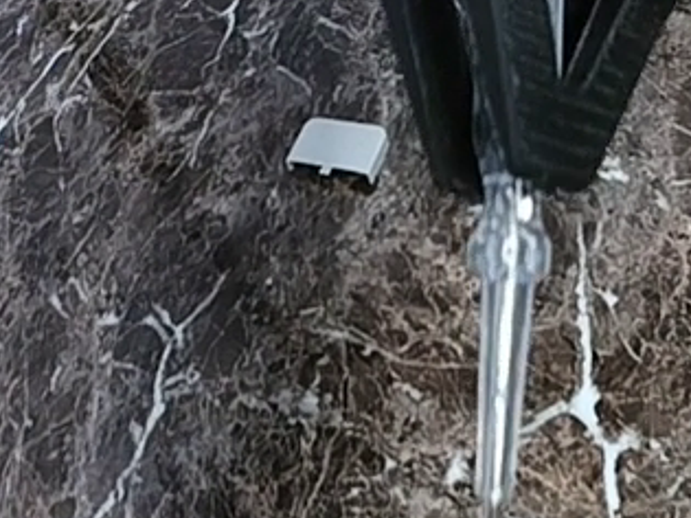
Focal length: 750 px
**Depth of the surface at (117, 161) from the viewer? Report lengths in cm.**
Roughly 49.7 centimetres.

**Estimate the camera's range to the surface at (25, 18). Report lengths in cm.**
Roughly 63.7 centimetres.

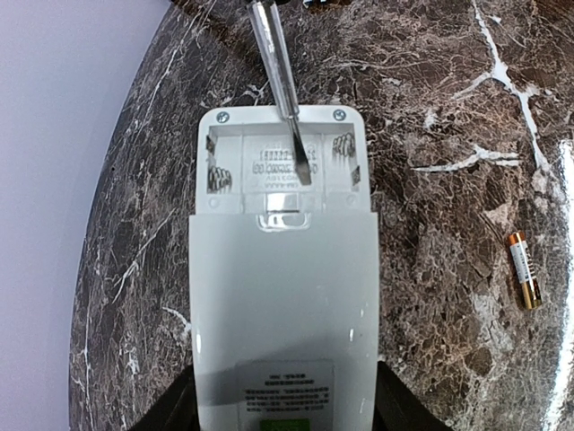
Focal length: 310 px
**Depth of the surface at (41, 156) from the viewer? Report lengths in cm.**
Roughly 43.0 centimetres.

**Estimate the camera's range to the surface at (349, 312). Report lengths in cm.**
Roughly 8.0 centimetres.

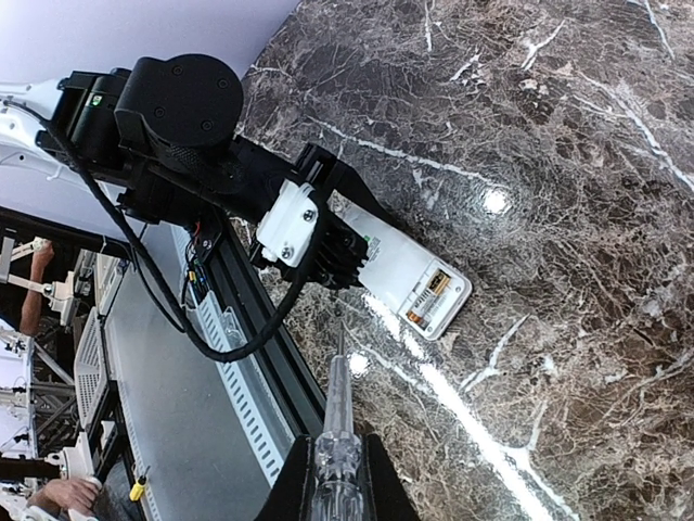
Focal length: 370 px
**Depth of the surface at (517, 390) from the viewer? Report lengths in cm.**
Roughly 22.5 centimetres.

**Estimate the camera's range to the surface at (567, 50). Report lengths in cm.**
Roughly 24.1 centimetres.

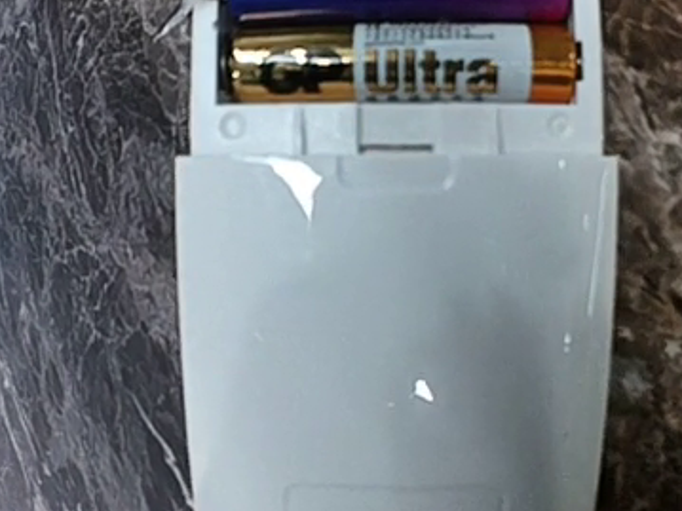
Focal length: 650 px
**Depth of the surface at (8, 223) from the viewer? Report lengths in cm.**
Roughly 21.6 centimetres.

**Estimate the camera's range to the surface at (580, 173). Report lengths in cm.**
Roughly 7.3 centimetres.

